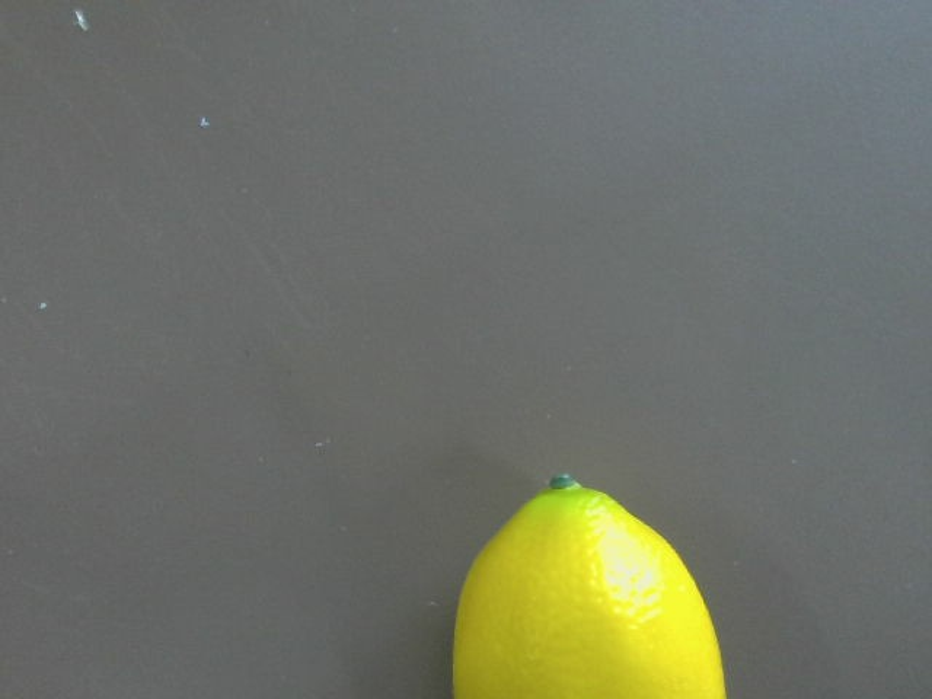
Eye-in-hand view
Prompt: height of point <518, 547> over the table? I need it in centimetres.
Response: 4.4 cm

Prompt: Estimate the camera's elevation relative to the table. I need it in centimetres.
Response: 21.2 cm

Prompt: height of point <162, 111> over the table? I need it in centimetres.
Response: 0.0 cm

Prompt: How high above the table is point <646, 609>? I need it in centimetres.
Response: 5.5 cm

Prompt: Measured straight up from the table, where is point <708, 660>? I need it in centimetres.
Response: 5.0 cm

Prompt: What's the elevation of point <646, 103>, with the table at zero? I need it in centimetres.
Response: 0.0 cm

